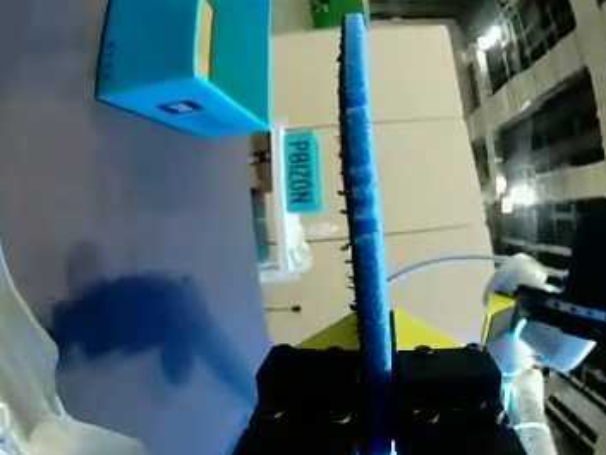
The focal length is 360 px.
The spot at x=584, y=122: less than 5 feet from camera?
No
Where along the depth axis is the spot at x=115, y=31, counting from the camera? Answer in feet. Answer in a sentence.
I'd say 1.2 feet.
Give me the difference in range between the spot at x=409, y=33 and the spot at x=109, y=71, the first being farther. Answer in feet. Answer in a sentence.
It's 6.7 feet deeper.
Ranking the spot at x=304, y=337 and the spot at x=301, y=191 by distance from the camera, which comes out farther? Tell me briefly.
Probably the spot at x=304, y=337.
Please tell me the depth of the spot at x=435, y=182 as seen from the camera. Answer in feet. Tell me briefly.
About 7.5 feet.
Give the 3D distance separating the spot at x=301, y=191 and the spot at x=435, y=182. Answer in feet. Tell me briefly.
About 3.3 feet.
